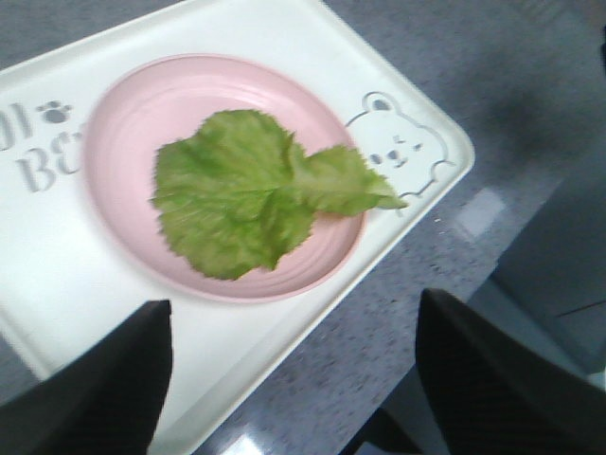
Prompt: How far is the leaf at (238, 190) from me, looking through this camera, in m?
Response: 0.321

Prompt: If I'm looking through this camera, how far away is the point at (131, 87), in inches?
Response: 13.7

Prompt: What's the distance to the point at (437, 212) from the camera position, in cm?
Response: 39.1

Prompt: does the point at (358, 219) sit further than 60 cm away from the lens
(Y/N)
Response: N.

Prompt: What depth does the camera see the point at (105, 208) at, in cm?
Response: 30.8

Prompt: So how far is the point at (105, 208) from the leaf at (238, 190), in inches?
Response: 3.4

